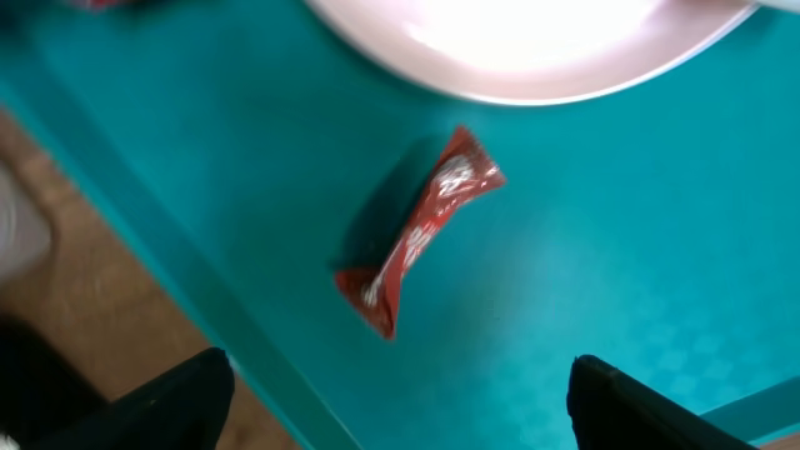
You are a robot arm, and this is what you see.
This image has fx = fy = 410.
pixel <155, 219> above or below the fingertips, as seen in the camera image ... Above
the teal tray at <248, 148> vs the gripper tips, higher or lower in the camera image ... Higher
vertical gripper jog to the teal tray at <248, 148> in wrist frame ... 29 millimeters up
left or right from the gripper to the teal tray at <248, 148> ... Left
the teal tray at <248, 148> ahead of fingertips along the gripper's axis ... 88 millimeters
